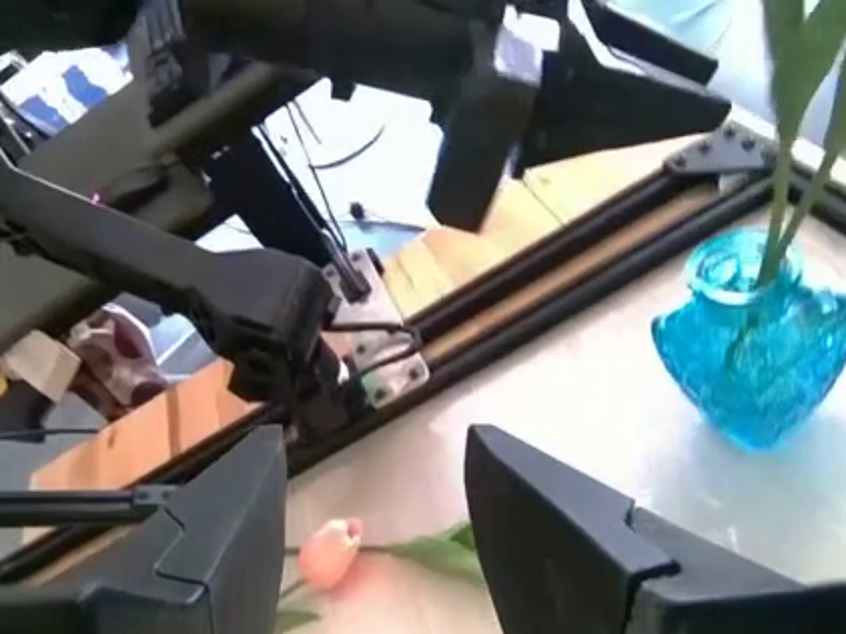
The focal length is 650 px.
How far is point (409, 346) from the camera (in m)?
0.516
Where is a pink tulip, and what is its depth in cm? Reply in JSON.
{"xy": [329, 550], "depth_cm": 43.5}
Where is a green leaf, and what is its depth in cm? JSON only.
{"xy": [303, 614], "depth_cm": 44.3}
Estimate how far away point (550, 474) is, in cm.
8.5
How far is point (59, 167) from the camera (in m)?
1.066
